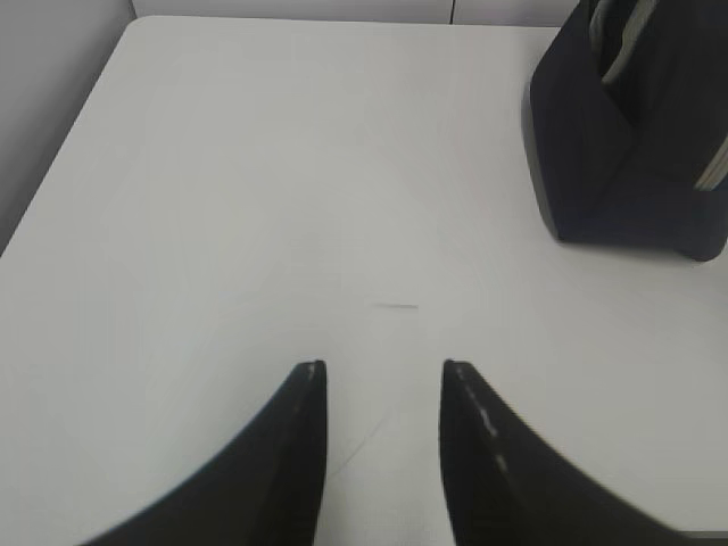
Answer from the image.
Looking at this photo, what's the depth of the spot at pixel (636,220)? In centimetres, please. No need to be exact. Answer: 37 centimetres
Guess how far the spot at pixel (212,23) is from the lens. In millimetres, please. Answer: 595 millimetres
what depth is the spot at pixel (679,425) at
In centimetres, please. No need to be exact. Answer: 33 centimetres
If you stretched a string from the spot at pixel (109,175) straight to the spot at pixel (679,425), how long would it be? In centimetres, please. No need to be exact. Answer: 45 centimetres
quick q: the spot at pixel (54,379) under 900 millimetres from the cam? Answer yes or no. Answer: yes
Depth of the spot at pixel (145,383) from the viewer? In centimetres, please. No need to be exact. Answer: 35 centimetres
